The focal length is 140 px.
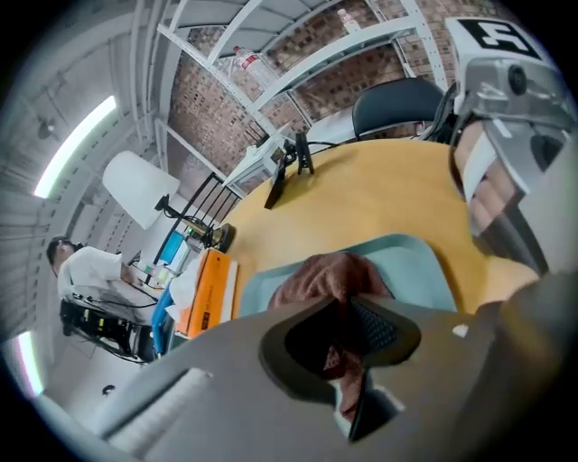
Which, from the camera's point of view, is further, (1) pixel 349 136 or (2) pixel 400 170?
(1) pixel 349 136

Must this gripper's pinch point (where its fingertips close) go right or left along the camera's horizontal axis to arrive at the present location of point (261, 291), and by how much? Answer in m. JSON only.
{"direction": "left", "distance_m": 0.054}

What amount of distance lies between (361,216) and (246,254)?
23.4 centimetres

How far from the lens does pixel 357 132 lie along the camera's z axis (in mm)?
532

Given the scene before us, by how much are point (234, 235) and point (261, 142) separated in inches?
47.45

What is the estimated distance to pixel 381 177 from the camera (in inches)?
6.78

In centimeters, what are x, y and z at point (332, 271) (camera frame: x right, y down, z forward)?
(3.6, 3.7, 11.4)

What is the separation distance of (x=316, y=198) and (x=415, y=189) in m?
0.15

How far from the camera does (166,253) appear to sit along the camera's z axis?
1.34 meters

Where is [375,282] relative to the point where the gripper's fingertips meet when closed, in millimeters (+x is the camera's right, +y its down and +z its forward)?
(70, -3, 0)

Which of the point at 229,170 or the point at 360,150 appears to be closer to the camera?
the point at 360,150

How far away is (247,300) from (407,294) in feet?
0.66

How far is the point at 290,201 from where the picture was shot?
288mm

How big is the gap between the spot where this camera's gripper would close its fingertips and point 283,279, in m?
0.08

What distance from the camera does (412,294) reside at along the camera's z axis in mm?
85

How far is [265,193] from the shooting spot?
40.5 cm

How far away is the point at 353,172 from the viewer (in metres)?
0.21

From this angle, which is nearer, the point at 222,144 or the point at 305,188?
the point at 305,188

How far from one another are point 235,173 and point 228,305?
124.1cm

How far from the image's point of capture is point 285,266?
17.7 centimetres

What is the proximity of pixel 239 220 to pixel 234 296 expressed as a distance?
0.25 metres

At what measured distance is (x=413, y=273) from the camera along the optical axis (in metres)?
0.09

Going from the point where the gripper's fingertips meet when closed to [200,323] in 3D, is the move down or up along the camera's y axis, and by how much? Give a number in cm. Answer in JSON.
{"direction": "down", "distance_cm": 8.4}

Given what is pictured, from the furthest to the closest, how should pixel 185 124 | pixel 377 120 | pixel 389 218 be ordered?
1. pixel 185 124
2. pixel 377 120
3. pixel 389 218

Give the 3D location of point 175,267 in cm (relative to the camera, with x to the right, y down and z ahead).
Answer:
(-86.6, 28.9, 82.1)

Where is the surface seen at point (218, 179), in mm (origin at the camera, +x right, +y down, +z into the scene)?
(-1448, -993, 2420)

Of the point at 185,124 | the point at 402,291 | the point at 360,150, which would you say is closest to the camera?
the point at 402,291
